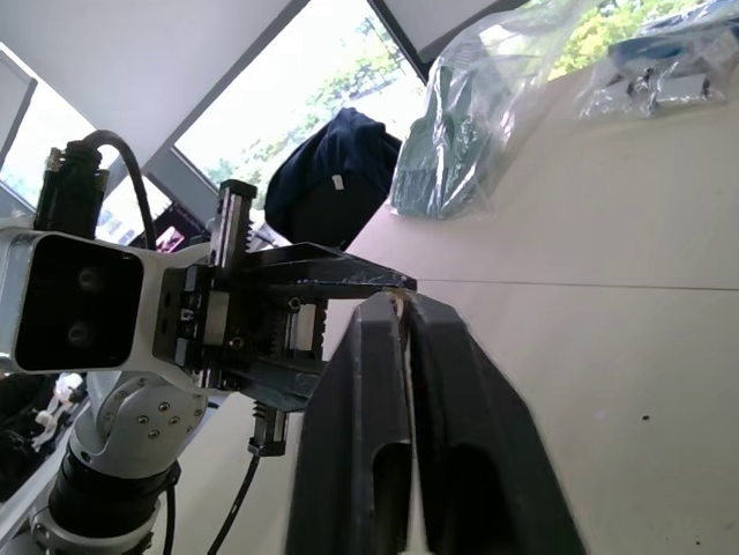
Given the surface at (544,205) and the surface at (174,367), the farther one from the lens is the surface at (544,205).
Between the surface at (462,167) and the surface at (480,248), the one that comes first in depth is the surface at (480,248).
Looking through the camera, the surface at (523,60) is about 532 mm away.
